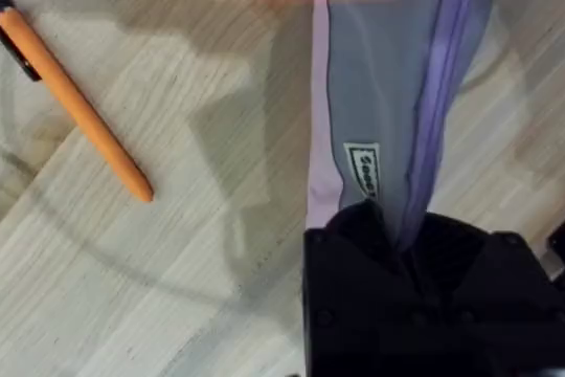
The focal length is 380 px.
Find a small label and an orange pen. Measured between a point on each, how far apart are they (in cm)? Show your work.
Small label: at (362, 152), depth ≈ 17.6 cm
Orange pen: at (16, 27), depth ≈ 18.6 cm
Gap in the image plane ≈ 17.8 cm
Depth gap = 18.6 - 17.6 = 1.0 cm
Distance = √(gap in the image plane² + depth gap²) = √(17.8² + 1.0²) = 17.8 cm
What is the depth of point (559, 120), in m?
0.28
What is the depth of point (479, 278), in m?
0.12
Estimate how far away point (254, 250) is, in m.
0.26
